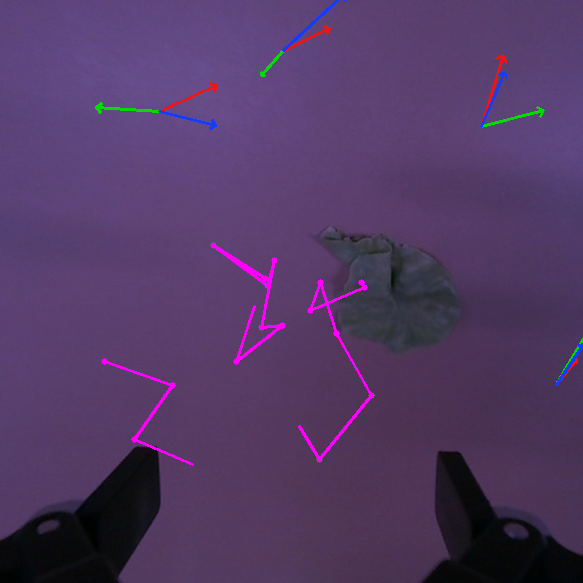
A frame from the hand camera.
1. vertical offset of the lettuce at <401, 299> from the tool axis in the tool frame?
3.6 cm up in the wrist view.
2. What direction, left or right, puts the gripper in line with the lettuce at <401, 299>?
Going by the photo, right.
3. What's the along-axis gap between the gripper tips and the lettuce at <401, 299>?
Looks like 27.6 cm.
